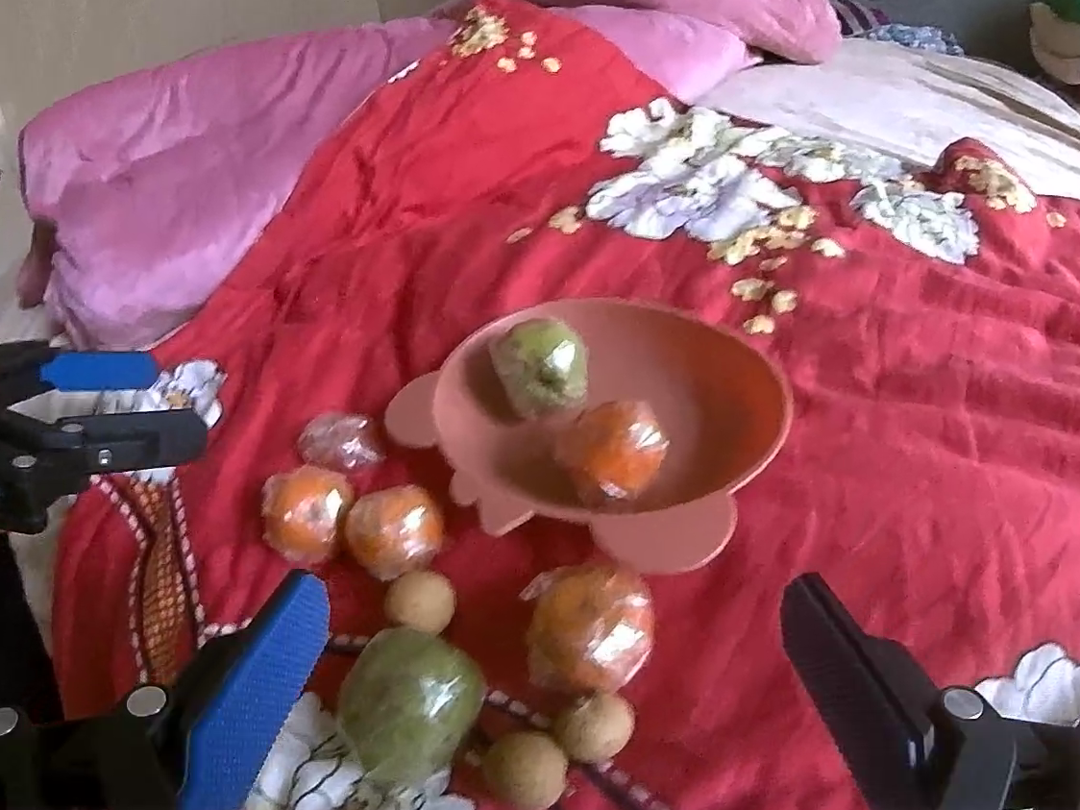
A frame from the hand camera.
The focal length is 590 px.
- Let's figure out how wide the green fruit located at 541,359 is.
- The green fruit located at 541,359: about 0.041 m.
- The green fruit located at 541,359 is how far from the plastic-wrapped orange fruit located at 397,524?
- roughly 0.094 m
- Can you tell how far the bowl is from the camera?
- About 0.256 m.
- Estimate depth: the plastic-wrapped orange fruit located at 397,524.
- It's 0.208 m away.
